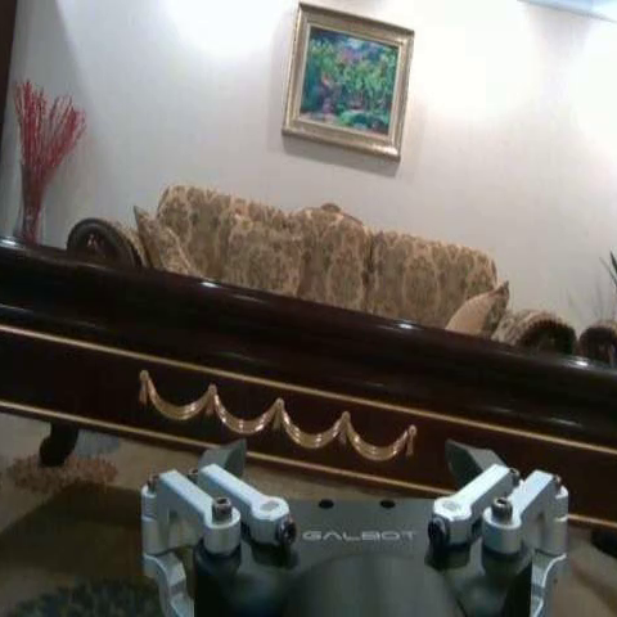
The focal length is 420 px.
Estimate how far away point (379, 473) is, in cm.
67.3
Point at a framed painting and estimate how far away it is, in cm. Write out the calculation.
Position in the image: (347, 80)
Edge pixels: (289, 73), (407, 89)
Size in pixels = sqrt((407 - 289)^2 + (89 - 73)^2) = 119 px
Physical size ≈ 78.9 cm
Distance = focal length * physical size / size in pixels = 420 * 78.9 / 119 = 278.5 cm
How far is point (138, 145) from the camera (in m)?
2.71
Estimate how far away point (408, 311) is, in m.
2.33
